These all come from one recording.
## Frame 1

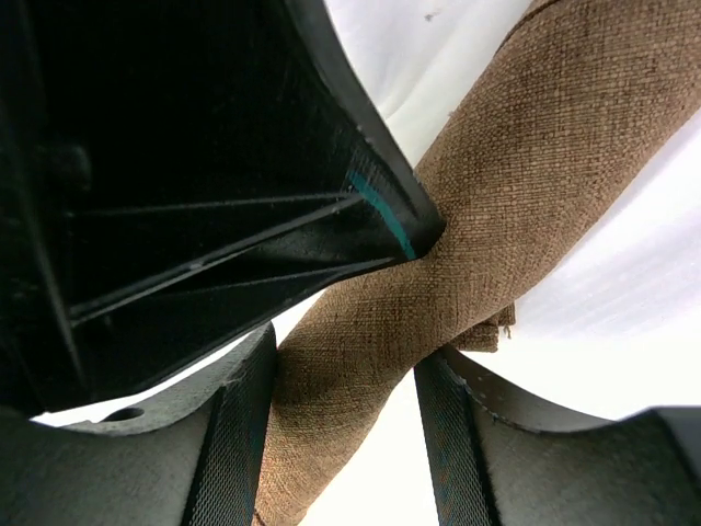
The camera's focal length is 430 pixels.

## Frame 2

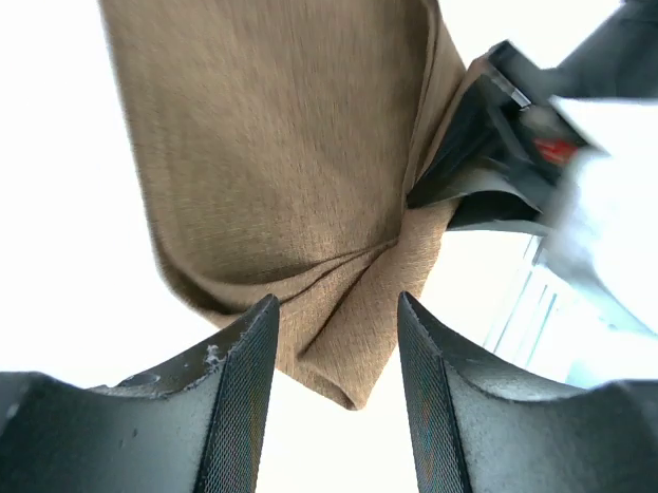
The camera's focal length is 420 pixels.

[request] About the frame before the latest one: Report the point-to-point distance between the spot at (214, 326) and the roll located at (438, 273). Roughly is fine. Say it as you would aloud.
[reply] Six centimetres.
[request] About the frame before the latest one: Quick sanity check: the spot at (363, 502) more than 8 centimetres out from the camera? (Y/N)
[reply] Y.
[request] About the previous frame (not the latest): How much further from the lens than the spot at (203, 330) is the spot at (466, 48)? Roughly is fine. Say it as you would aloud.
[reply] Five centimetres.
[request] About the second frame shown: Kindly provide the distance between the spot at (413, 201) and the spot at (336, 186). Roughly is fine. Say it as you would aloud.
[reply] Five centimetres.
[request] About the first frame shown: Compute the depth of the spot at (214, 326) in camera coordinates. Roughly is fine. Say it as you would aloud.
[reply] Seven centimetres.
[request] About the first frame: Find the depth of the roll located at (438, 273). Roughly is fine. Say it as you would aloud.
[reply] Ten centimetres.
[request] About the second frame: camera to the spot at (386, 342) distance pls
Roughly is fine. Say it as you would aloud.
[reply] Twenty-two centimetres.
